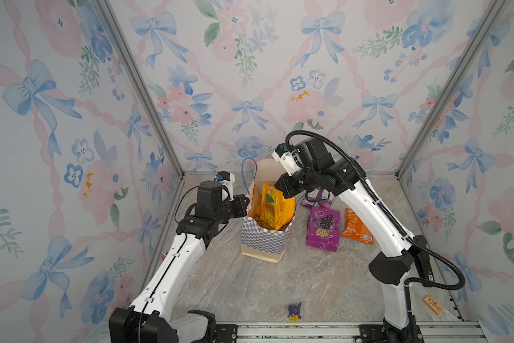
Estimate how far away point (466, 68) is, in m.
0.83
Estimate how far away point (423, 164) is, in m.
1.09
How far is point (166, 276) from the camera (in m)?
0.45
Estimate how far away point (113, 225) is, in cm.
75.1
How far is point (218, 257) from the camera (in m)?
0.93
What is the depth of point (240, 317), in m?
0.80
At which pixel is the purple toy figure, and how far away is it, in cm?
(294, 311), 75.8 cm
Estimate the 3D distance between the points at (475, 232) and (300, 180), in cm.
67.2
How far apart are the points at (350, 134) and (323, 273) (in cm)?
65.2
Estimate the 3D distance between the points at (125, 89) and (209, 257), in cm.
69.6
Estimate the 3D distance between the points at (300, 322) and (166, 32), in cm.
108.3
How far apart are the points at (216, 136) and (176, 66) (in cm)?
32.1
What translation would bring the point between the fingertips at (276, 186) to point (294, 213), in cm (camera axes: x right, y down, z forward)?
5.7, 8.7, 0.6
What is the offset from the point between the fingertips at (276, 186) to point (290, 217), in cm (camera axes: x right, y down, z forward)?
4.5, 10.1, 0.1
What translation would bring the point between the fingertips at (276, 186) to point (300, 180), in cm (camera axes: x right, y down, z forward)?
6.5, -0.8, -12.3
